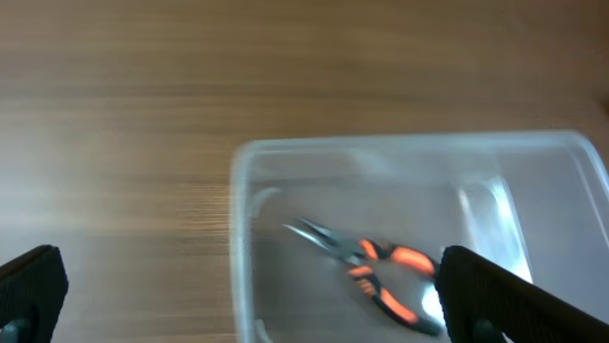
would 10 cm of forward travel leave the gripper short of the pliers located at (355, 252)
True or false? true
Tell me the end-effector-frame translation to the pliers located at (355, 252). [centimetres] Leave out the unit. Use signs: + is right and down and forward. (+9.8, +20.6, +21.8)
